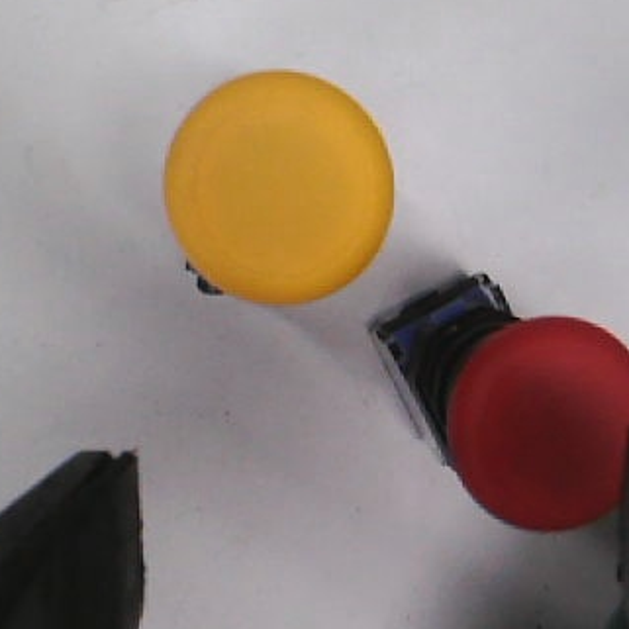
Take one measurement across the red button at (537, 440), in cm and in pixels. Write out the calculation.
Actual span ≈ 3.8 cm
Endpoints: (503, 517), (590, 324)
Span in the image = √((590 - 503)² + (517 - 324)²) = 212 px
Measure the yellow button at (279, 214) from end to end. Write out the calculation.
Actual span ≈ 3.9 cm
Endpoints: (279, 71), (279, 302)
Span in the image = 302 - 71 = 231 px
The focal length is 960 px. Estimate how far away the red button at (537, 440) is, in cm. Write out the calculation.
Distance = focal length · actual span / span in the image = 960 · 3.8 / 212 = 17.2 cm
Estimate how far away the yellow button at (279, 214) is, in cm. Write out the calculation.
Distance = focal length · actual span / span in the image = 960 · 3.9 / 231 = 16.2 cm
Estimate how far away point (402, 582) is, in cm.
24.6
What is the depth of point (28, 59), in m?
0.221
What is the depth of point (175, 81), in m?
0.228
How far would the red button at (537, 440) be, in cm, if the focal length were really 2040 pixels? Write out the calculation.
Distance = focal length · actual span / span in the image = 2040 · 3.8 / 212 = 36.6 cm
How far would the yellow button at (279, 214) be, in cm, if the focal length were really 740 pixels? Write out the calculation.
Distance = focal length · actual span / span in the image = 740 · 3.9 / 231 = 12.5 cm
